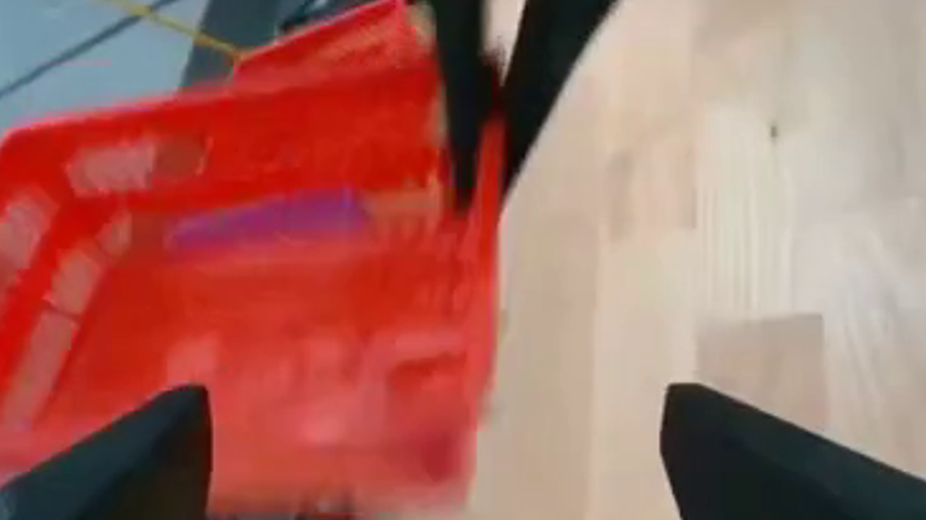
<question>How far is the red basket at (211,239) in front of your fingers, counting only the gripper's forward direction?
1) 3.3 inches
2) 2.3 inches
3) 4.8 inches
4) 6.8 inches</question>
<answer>4) 6.8 inches</answer>
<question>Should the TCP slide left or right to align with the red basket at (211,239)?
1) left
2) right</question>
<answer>1) left</answer>
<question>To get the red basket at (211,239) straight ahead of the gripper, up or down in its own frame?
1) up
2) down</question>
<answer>2) down</answer>
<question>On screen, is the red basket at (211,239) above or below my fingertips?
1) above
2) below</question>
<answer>1) above</answer>
